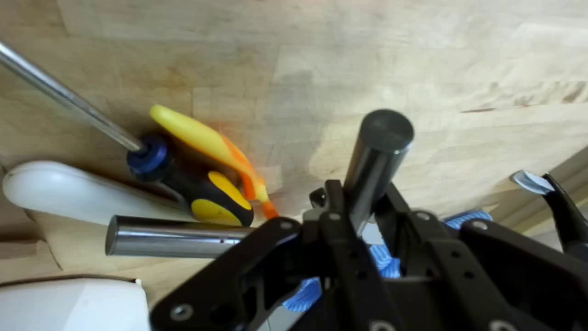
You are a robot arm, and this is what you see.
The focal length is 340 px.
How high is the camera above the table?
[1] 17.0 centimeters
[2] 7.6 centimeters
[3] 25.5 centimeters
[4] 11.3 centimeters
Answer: [4] 11.3 centimeters
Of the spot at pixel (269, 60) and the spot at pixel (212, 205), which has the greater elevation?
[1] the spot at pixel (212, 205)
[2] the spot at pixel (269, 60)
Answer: [1] the spot at pixel (212, 205)
